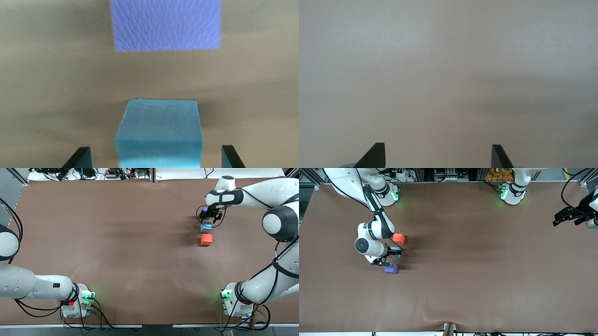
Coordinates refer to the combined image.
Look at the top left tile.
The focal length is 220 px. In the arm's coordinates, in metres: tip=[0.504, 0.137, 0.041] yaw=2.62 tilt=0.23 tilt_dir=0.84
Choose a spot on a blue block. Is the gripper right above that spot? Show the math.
Blue block: at (159, 155)
Going straight down, the gripper lands at: (156, 151)
Error right in the picture ≈ 0.003 m
Error up in the picture ≈ 0.010 m
Picture right, in the arm's axes = (cos(yaw), sin(yaw)) = (cos(2.62), sin(2.62)) = (-0.867, 0.498)
Picture up, in the arm's axes = (-sin(yaw), cos(yaw)) = (-0.498, -0.867)
Move = error right × picture right + error up × picture up = 0.003 × (-0.867, 0.498) + 0.010 × (-0.498, -0.867) = (-0.008, -0.007) m
New position = tip + move = (0.504, 0.137) + (-0.008, -0.007) = (0.496, 0.130) m
Distance to move = √((-0.008)² + (-0.007)²) = 0.011 m
Lined up (within 0.02 m)? 0.011 < 0.02, so yes
